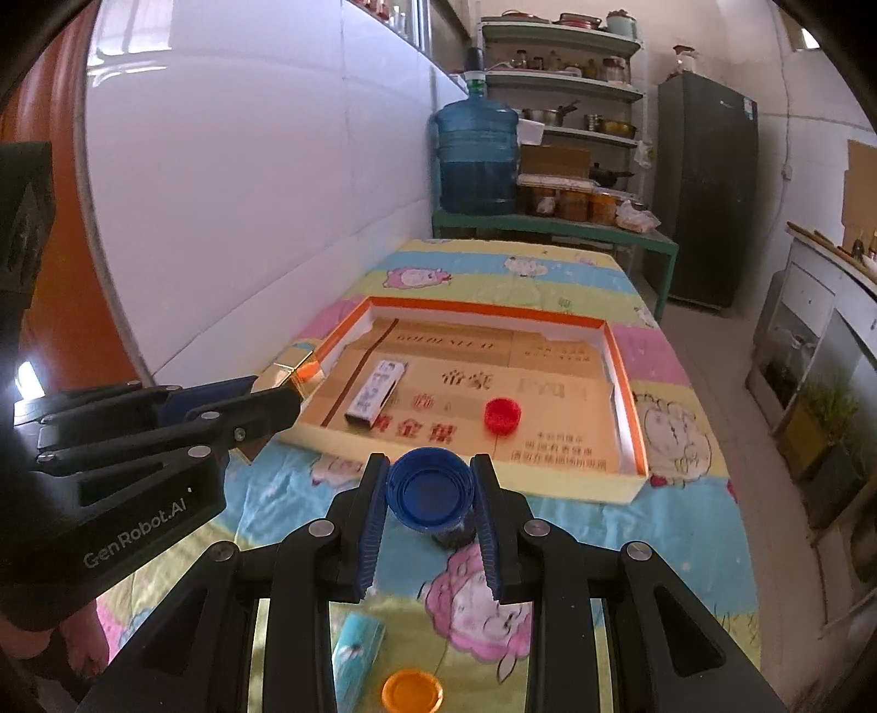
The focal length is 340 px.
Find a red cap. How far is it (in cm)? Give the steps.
Pixel: (500, 412)
Endpoints: (484, 416), (520, 416)
Size in pixels = 520 - 484 = 36 px
Real size ≈ 3.1 cm
Distance from the camera = focal length · real size / size in pixels = 340 · 3.1 / 36 = 29.3 cm
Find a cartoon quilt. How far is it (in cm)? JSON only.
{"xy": [437, 607], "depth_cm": 16.3}
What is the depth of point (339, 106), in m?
0.41
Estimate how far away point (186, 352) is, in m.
0.27
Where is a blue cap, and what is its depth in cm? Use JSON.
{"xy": [431, 484], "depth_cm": 11.5}
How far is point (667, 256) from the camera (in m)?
0.84
